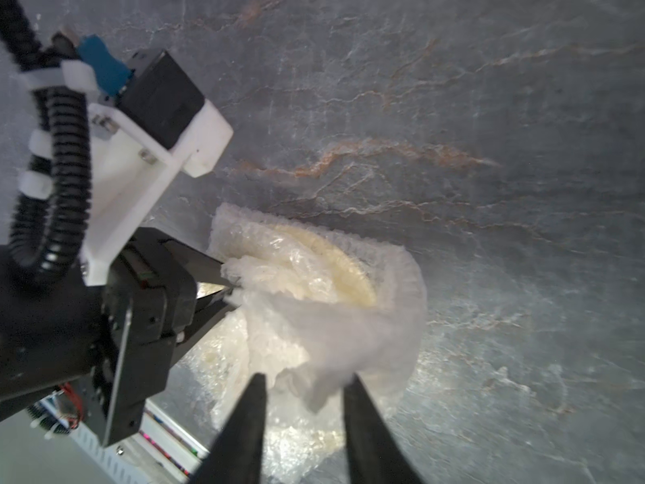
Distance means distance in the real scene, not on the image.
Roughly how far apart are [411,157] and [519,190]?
0.06 meters

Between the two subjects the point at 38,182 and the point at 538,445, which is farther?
the point at 538,445

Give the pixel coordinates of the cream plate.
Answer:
[336,268]

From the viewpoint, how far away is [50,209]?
79mm

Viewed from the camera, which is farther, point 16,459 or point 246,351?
point 16,459

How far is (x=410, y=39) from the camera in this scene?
0.16 m

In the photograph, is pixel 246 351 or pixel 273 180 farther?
pixel 273 180

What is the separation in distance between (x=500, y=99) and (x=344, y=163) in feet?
0.29

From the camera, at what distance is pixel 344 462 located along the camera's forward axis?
0.21m

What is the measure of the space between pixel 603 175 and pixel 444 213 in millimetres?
72

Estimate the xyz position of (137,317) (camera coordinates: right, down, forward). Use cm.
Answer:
(-6.8, 2.6, 9.4)

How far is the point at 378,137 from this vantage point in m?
0.17

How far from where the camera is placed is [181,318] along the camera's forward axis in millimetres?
110

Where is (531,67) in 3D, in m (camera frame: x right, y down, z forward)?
(0.107, -0.084, 0.150)

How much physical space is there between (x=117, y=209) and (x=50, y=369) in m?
0.06

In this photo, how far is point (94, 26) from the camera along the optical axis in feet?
0.74

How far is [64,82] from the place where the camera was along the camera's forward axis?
0.254 ft

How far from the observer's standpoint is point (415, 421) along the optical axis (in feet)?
0.61
